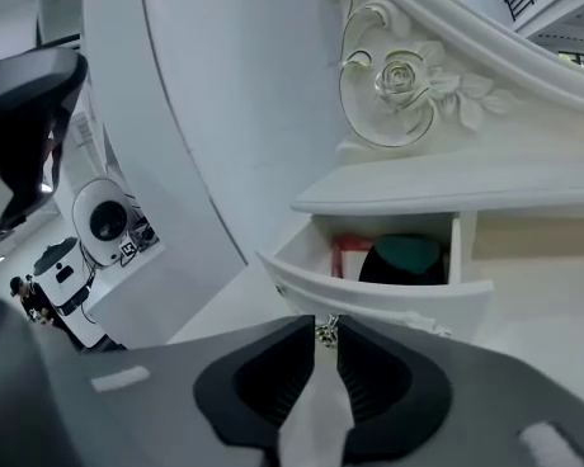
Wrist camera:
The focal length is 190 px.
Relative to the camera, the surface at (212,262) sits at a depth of 78.4 cm.
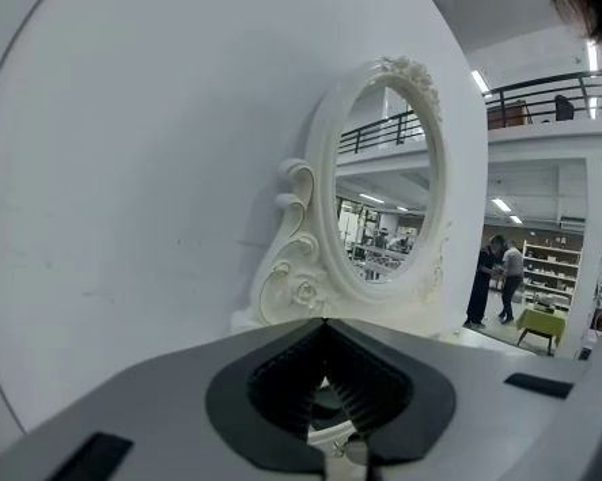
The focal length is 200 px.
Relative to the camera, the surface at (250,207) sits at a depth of 37.8 cm.
